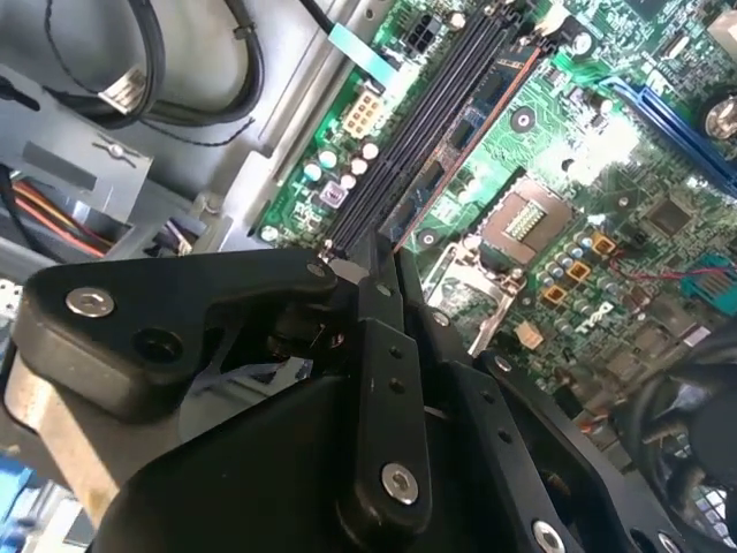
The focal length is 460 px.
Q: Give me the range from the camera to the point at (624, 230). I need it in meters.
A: 0.252 m
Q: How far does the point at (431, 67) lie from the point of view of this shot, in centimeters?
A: 20.2 cm
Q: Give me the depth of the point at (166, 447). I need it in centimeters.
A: 6.6 cm
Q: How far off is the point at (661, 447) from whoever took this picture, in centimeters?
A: 22.4 cm
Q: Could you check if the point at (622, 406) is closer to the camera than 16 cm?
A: no
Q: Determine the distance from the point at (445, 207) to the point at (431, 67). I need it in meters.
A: 0.070 m
